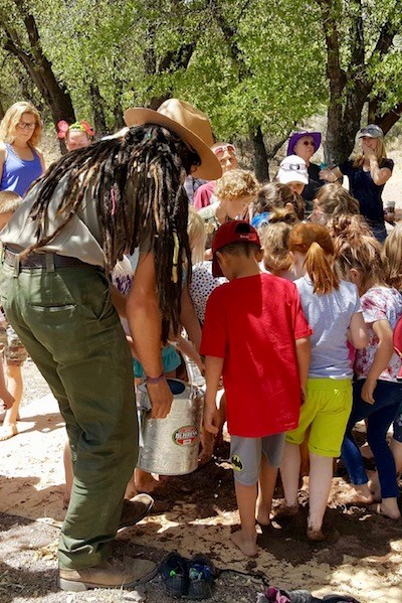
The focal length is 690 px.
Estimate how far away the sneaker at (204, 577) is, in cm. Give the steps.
Edge pixels: (200, 554), (200, 601)
Actual size parallel to the image plane ~ 19.8 cm
Size in pixels = 601 - 554 = 47 px
Distance = focal length * actual size / size in pixels = 690 * 19.8 / 47 = 290.7 cm
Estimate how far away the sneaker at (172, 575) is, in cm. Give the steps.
Edge pixels: (174, 552), (176, 597)
Actual size parallel to the image plane ~ 19.4 cm
Size in pixels = sqrt((176 - 174)**2 + (597 - 552)**2) = 45 px
Distance = focal length * actual size / size in pixels = 690 * 19.4 / 45 = 297.5 cm
